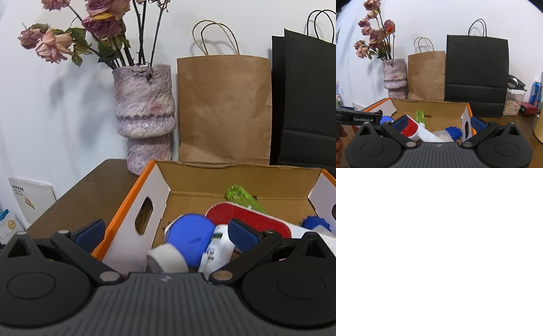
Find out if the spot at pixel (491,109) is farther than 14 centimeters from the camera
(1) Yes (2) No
1
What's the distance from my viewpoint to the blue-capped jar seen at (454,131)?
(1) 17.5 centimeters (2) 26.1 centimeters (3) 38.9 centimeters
2
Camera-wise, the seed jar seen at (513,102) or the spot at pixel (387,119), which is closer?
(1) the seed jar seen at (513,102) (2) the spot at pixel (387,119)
2
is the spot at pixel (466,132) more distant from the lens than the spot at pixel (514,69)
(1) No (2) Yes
1
